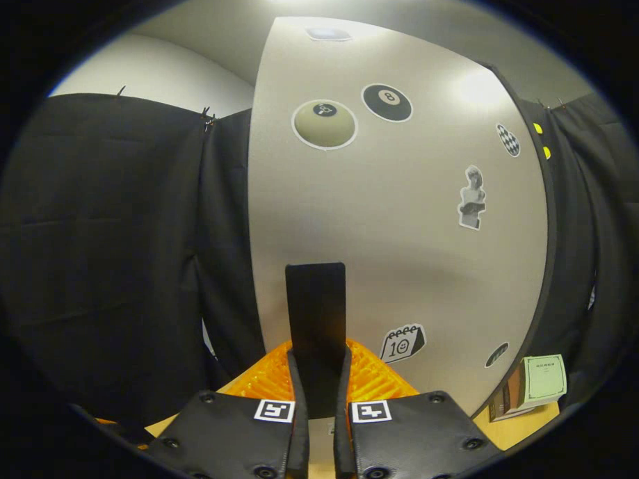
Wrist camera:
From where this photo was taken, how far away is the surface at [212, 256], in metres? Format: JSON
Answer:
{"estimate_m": 0.666}
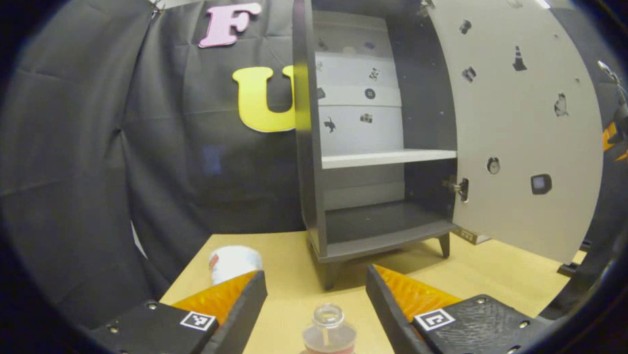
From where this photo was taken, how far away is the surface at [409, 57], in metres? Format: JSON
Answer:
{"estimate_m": 0.566}
